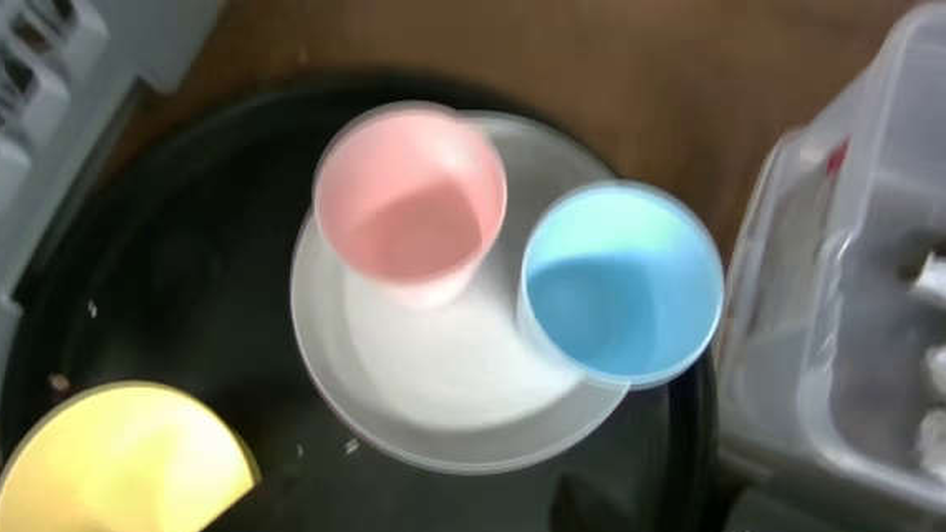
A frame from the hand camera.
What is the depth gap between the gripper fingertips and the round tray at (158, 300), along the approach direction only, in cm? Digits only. 20.4
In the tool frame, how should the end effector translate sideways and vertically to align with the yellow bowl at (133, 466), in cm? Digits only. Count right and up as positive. -15.1, -12.3
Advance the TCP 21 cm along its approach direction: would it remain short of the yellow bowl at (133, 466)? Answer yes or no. no
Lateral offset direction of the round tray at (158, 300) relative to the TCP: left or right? left
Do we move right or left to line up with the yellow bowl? left
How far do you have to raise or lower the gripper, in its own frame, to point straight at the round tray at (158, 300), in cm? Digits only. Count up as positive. -5.7
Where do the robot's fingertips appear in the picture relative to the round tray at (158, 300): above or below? below
